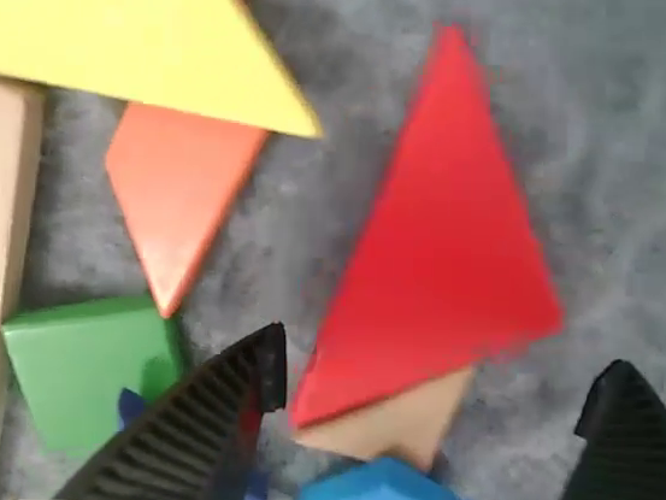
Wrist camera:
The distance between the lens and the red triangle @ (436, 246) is 11.6 centimeters.
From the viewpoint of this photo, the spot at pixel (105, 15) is 9.1 centimeters away.
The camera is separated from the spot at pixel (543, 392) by 13.7 centimeters.
